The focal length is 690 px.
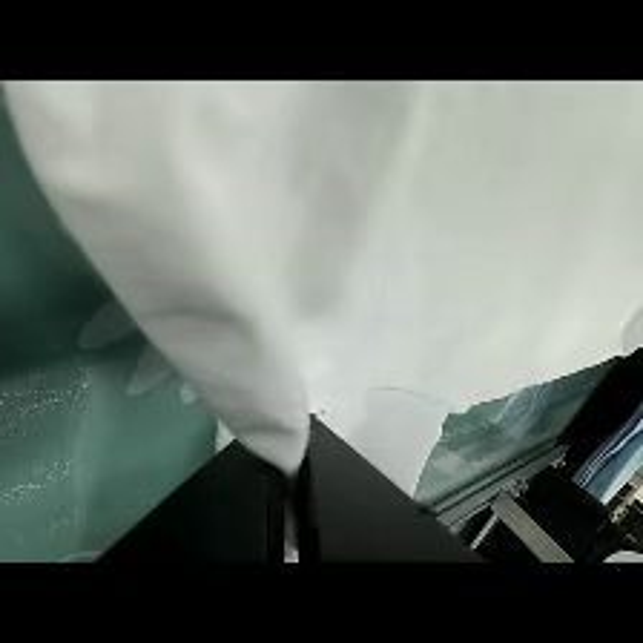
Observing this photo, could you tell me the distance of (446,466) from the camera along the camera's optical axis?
444mm

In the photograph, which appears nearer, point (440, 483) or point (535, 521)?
point (440, 483)

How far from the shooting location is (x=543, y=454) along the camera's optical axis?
0.661 meters

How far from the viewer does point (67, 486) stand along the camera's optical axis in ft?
0.555

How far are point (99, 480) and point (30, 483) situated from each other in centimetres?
2.1

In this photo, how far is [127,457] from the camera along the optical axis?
7.08 inches

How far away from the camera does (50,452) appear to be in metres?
0.158

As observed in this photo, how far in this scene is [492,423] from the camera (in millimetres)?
468

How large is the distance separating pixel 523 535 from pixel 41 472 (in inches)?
20.66

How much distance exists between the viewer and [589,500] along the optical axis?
0.621 meters

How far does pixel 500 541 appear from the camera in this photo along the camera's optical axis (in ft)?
2.067

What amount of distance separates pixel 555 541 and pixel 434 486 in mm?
208

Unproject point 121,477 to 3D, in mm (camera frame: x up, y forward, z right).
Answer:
(-39, 183, -47)

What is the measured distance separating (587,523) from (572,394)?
0.115m

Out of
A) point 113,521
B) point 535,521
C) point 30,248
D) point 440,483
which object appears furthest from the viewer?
point 535,521

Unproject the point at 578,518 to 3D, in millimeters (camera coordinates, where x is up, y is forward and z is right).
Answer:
(-163, 604, 244)

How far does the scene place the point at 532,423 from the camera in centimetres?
57.4

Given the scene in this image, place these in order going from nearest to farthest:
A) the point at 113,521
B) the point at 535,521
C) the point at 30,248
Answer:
1. the point at 30,248
2. the point at 113,521
3. the point at 535,521

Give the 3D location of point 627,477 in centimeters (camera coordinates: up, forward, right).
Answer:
(-15.9, 75.2, 35.7)

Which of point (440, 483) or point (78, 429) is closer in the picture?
point (78, 429)

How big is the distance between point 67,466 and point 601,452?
2.289 feet
